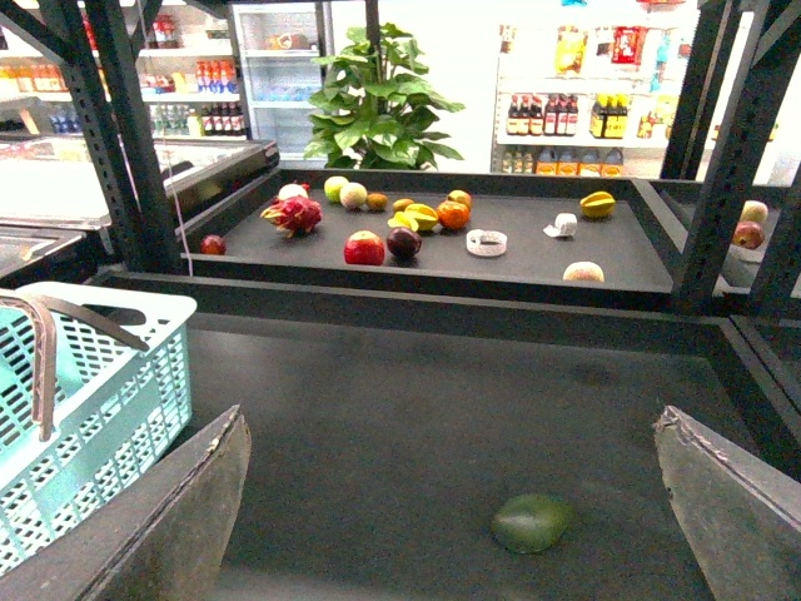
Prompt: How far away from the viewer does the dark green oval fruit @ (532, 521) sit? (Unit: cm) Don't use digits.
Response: Fifty-three centimetres.

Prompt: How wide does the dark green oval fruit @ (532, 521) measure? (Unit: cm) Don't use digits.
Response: Seven centimetres.

